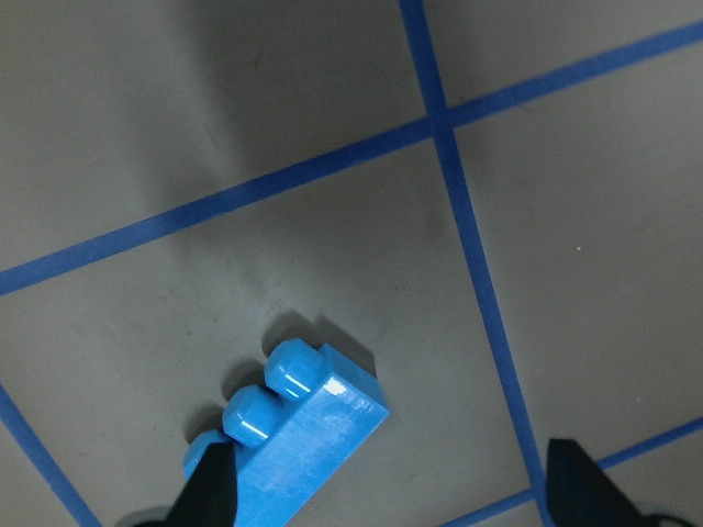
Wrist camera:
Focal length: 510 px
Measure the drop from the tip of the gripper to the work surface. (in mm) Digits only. 102
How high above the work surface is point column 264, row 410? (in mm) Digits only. 24
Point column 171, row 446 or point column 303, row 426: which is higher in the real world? point column 303, row 426
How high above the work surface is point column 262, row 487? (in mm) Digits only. 31
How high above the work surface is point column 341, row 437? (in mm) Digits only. 31
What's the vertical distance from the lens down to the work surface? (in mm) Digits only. 233
